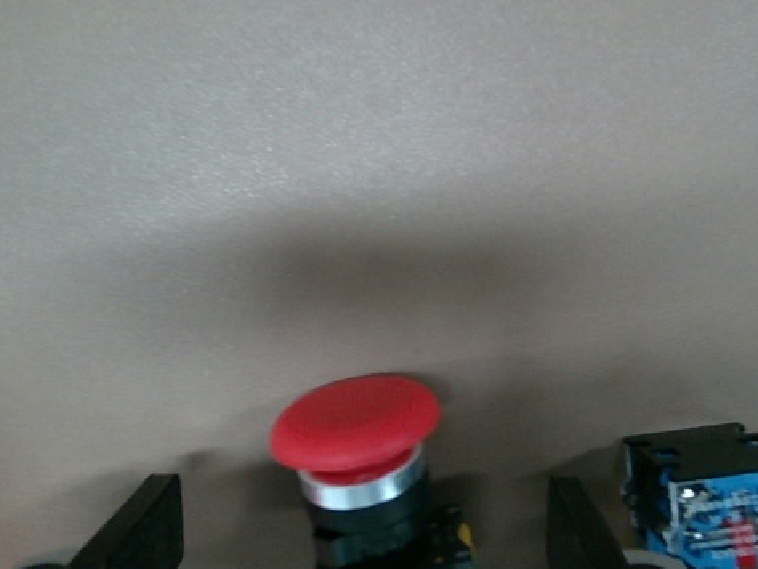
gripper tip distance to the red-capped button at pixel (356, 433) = 3 cm.
